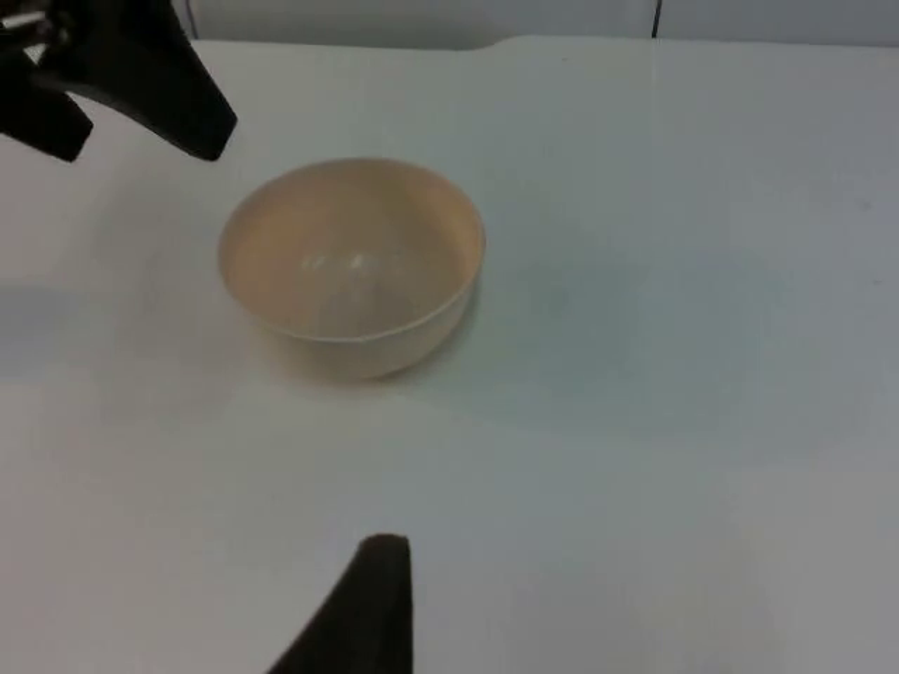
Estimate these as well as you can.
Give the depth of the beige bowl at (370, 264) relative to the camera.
About 546 mm.
